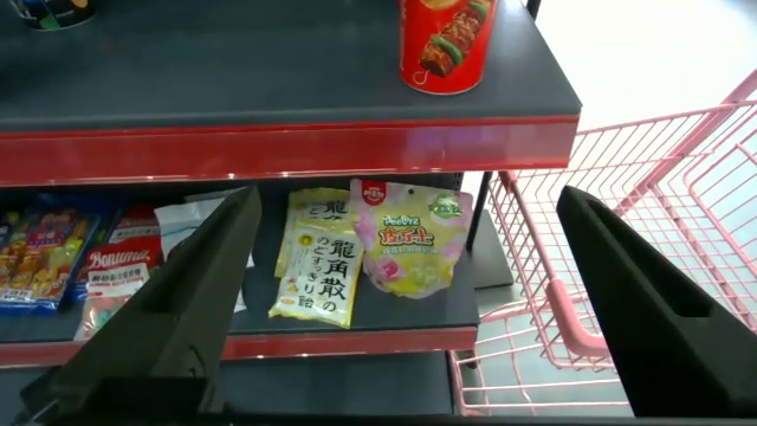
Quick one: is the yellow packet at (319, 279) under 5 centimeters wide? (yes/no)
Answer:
No
